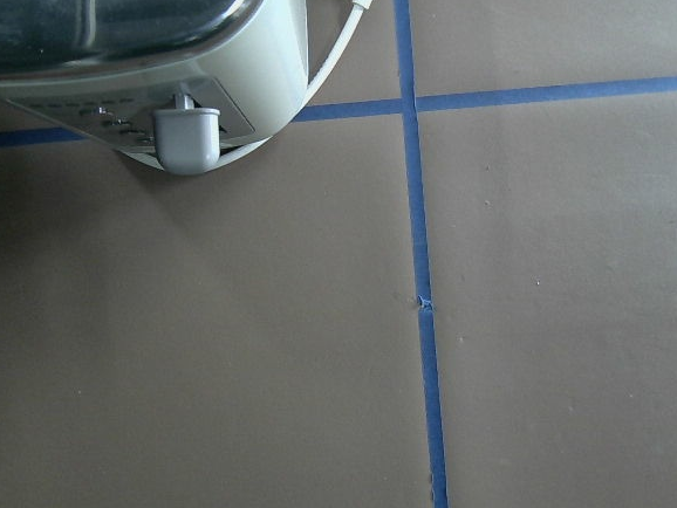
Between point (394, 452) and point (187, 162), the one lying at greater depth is point (394, 452).
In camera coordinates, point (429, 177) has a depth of 361 mm.
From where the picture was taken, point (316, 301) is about 362 mm away.
